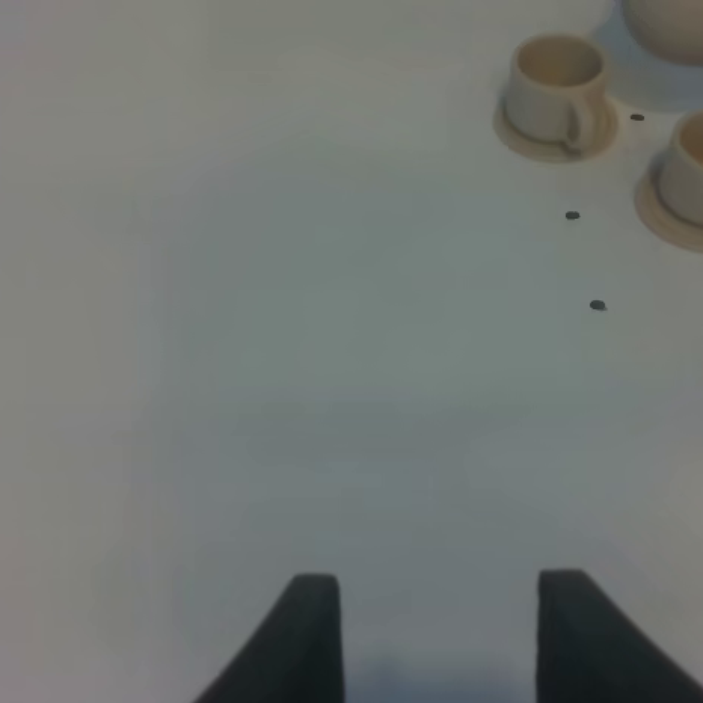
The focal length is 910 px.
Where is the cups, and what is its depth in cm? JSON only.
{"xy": [557, 89], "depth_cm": 45.5}
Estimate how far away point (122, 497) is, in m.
0.36
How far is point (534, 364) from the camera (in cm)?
39.7
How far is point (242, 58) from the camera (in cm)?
52.2
